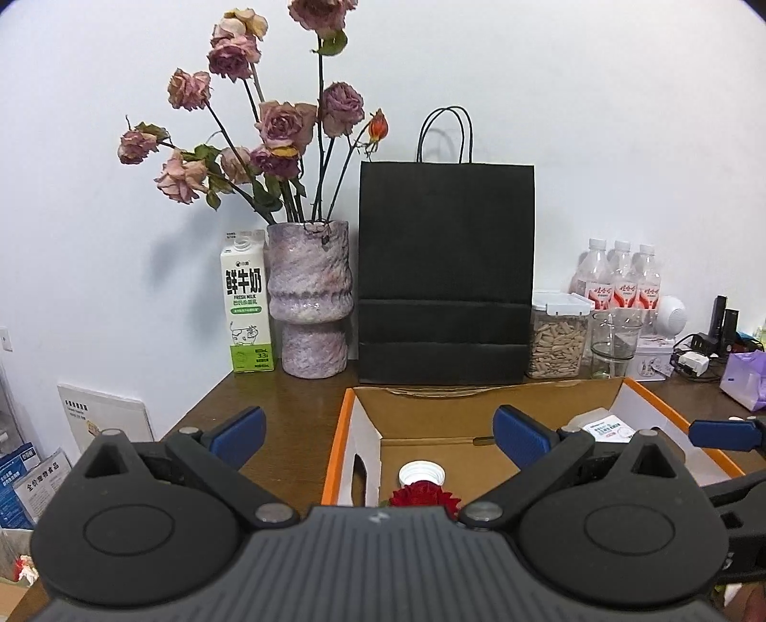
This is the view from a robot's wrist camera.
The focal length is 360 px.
**Question:** Is the purple vase too wide to fit in the gripper, which opens to 2 inches?
**Answer:** Yes

**Question:** with the milk carton at pixel (243,271) as reference, is the cardboard box at pixel (387,428) up or down in the image
**Answer:** Down

**Question:** I need the milk carton at pixel (243,271) at the cardboard box at pixel (387,428). Do I move it left or right in the picture?
**Answer:** Right

**Question:** Toward which side of the frame must the milk carton at pixel (243,271) be moved to get to the black paper bag at pixel (445,234)? Say left or right.
**Answer:** Right

**Question:** The cardboard box at pixel (387,428) won't move. To reach it, does the black paper bag at pixel (445,234) go up or down in the image?
**Answer:** Down

**Question:** Which direction on screen, down or up, brings the cardboard box at pixel (387,428) to the purple vase?
**Answer:** Up

**Question:** For a robot that picked up the black paper bag at pixel (445,234), which way would it carry it to reach the purple vase, left or right in the frame?
**Answer:** Left

